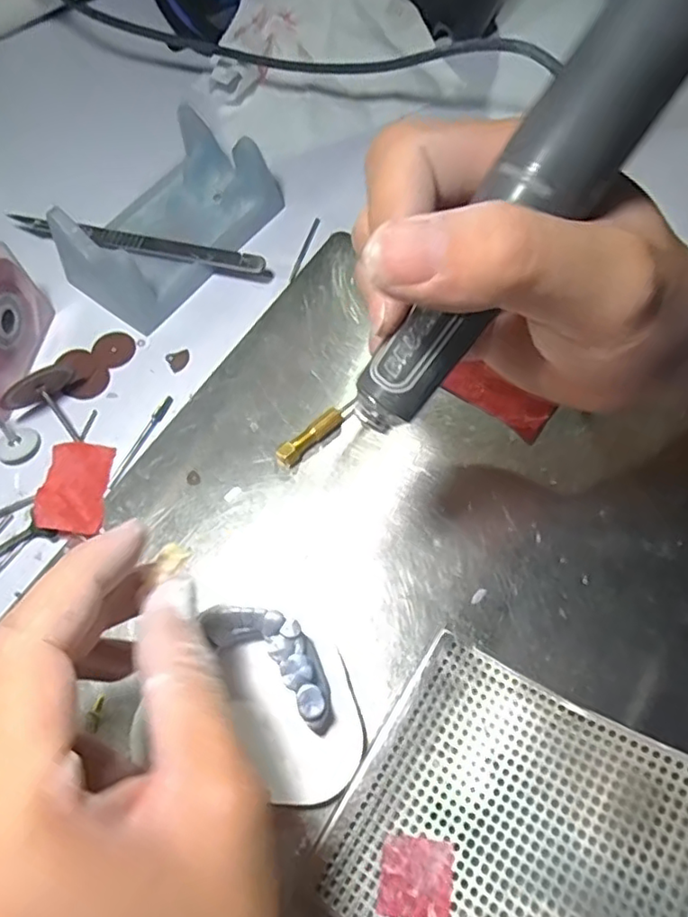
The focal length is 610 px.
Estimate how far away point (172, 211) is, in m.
0.288
